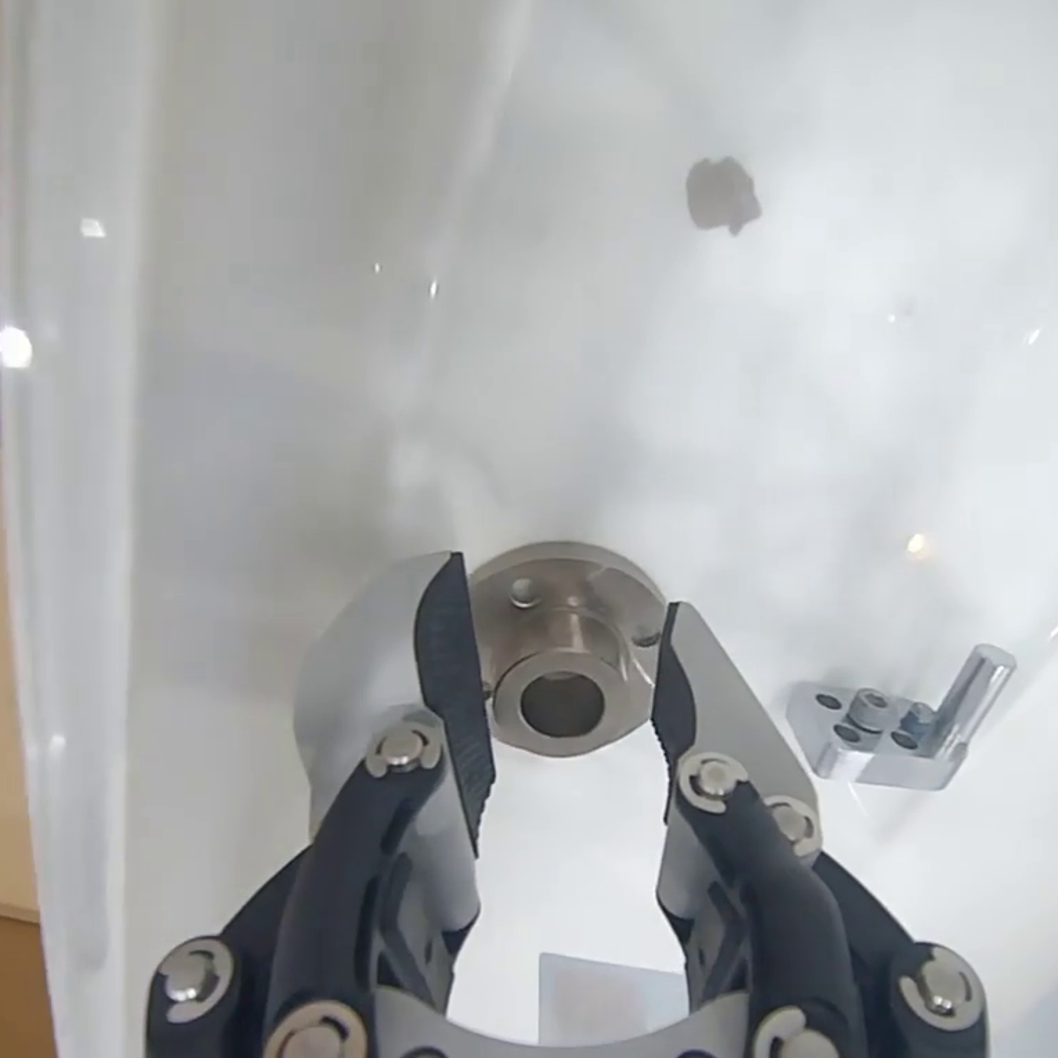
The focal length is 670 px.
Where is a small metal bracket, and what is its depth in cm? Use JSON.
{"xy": [884, 734], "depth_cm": 16.8}
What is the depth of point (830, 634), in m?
0.165
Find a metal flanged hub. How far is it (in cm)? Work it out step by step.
Position in the image: (562, 702)
Edges: (568, 543), (568, 755)
Apparent size = 755 - 543 = 212 px
Actual size ~ 4.7 cm
Distance = focal length * actual size / apparent size = 670 * 4.7 / 212 = 14.9 cm
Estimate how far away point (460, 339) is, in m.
0.125
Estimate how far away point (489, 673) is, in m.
0.141
